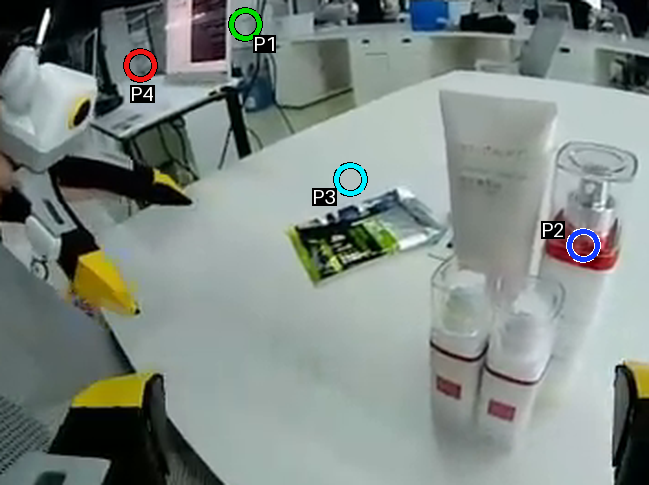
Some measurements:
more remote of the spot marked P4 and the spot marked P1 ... The spot marked P4.
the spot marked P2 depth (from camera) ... 0.15 m.
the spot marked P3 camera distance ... 0.56 m.
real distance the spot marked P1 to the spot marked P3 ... 4.06 m.
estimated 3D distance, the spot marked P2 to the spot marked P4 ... 5.49 m.
